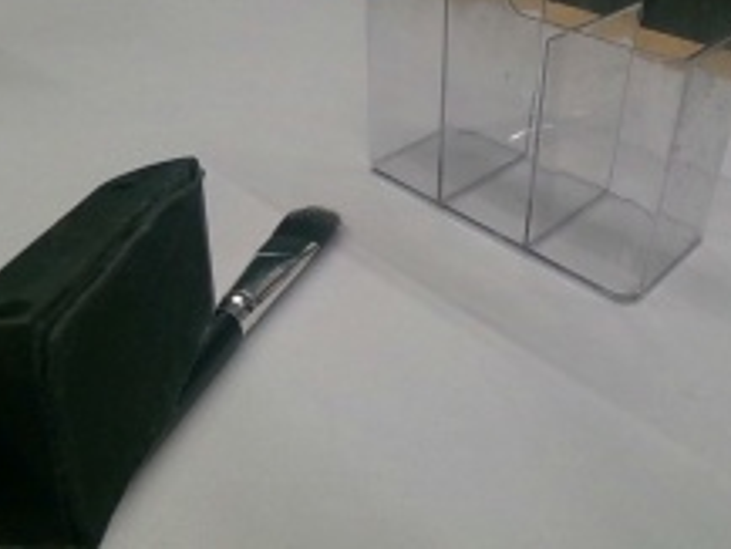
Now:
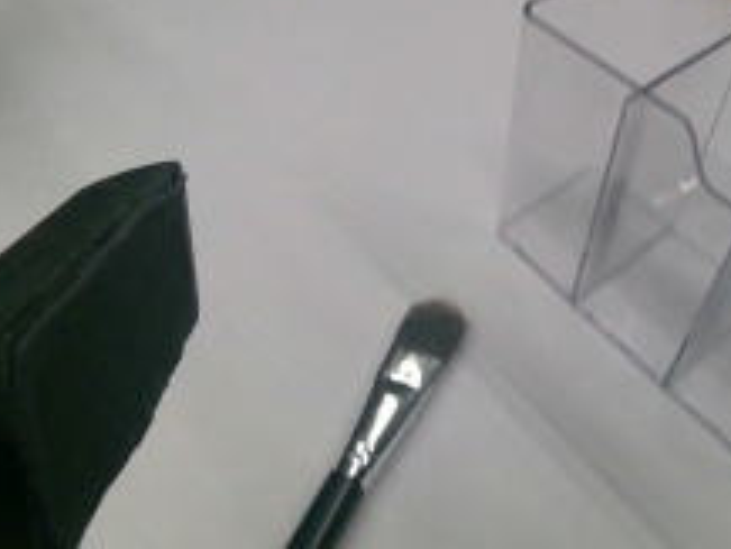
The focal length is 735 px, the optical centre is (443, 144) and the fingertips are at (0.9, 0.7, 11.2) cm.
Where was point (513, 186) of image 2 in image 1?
[376, 136]
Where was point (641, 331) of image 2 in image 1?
[502, 219]
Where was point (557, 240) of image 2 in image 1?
[423, 168]
